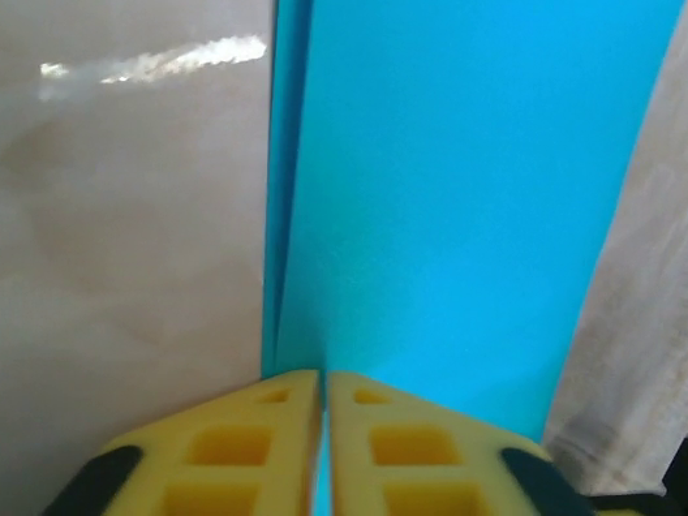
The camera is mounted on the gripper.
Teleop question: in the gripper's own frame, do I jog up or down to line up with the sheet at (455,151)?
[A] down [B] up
[B] up
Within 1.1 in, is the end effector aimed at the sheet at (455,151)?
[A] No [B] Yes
[A] No
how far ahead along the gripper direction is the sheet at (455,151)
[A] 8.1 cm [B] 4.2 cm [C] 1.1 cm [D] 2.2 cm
[D] 2.2 cm
